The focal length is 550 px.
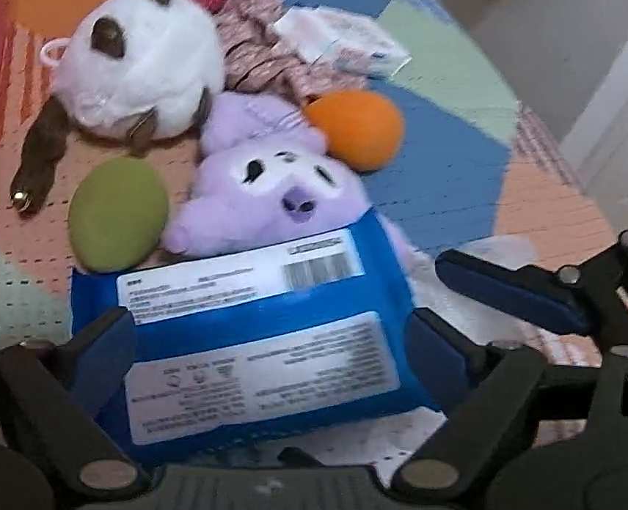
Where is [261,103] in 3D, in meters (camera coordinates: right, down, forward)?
(-0.024, -0.071, 0.249)

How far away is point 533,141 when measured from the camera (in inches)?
13.60

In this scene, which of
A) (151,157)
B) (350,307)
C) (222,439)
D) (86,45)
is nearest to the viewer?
(222,439)

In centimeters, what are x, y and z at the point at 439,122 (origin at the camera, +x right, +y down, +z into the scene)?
(7.9, -8.0, 32.6)

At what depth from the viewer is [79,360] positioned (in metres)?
0.11

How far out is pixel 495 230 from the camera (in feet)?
0.94

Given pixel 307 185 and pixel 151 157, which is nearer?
pixel 307 185

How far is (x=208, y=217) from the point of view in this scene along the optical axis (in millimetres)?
198

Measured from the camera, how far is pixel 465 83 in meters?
0.36

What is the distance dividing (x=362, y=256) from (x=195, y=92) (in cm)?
10.8

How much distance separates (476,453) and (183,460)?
12.1 cm

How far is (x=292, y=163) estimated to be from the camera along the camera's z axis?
0.735 feet

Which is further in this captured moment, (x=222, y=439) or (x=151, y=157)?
(x=151, y=157)

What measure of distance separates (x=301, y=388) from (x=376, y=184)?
0.14 m

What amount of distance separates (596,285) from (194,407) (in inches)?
5.26

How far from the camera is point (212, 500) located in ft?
0.19

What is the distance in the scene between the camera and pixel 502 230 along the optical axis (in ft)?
0.94

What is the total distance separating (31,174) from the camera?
0.21 m

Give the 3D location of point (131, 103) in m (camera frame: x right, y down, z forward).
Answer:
(-0.078, -0.064, 0.219)

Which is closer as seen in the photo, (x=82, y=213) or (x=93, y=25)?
(x=82, y=213)

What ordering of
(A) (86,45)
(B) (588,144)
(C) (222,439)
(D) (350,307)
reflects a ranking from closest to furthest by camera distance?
(C) (222,439) → (D) (350,307) → (A) (86,45) → (B) (588,144)

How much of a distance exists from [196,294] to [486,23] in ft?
3.13

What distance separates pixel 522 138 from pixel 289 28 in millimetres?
171
